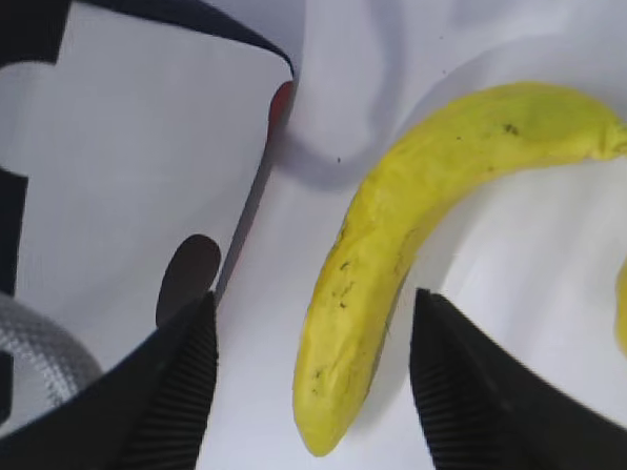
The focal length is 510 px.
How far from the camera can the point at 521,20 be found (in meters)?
0.21

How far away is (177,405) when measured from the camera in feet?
0.30

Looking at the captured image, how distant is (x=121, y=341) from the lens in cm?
22.9

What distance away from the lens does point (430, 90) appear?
0.744 feet

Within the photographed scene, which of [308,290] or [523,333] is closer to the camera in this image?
[523,333]

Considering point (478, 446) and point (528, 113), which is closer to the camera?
point (478, 446)

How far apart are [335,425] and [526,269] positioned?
10.6 cm

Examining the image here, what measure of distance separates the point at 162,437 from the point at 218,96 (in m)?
0.16

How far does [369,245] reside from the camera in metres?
0.20

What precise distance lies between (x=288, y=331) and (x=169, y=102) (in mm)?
143

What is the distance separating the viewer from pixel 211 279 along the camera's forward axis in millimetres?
274

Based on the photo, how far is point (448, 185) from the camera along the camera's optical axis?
18.9 centimetres

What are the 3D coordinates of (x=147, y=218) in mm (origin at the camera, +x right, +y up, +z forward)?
(-68, 7, 213)

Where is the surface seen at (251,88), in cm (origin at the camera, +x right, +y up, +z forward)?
(-2.8, 6.7, 23.5)

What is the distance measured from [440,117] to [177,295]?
14.8 centimetres

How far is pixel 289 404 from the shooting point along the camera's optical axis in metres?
0.29

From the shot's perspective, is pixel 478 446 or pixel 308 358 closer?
pixel 478 446
